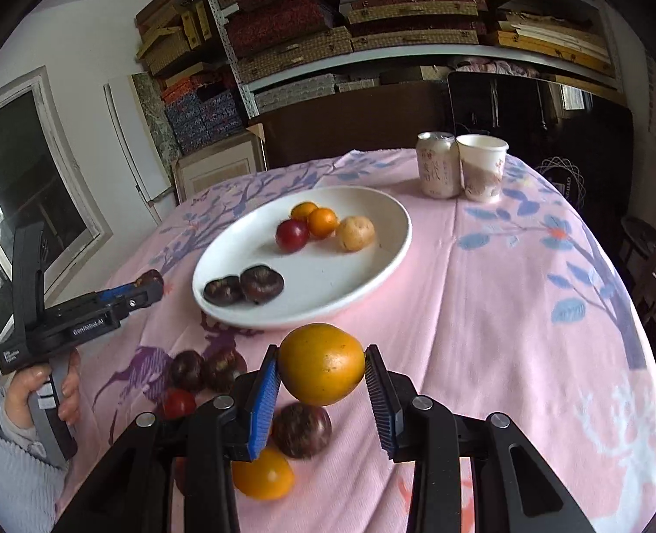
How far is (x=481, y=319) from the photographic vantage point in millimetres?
188

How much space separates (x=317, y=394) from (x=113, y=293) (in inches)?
9.82

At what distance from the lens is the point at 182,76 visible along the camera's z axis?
1121 millimetres

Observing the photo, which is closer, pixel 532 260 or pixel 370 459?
pixel 370 459

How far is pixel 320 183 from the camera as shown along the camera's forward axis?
0.489 m

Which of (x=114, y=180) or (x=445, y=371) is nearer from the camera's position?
(x=445, y=371)

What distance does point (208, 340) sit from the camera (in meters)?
0.252

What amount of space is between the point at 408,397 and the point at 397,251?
7.34 inches

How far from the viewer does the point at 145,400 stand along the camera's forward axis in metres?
0.203

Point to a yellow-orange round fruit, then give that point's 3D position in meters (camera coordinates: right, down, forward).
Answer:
[321, 363], at (-0.002, 0.036, 0.096)

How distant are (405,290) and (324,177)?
33.8cm

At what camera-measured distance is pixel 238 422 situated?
0.066 meters

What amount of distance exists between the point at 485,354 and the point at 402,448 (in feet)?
0.469

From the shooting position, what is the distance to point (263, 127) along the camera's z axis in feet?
3.762

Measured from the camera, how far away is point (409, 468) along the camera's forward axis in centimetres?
12.2

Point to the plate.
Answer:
(366, 276)

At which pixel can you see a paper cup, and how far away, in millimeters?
[481, 167], 288 millimeters

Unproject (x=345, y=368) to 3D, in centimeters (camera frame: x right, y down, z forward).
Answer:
(0.7, 3.9, 9.7)

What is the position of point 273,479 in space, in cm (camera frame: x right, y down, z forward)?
(-3.1, 12.0, 11.4)

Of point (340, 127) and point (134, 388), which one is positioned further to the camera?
point (340, 127)
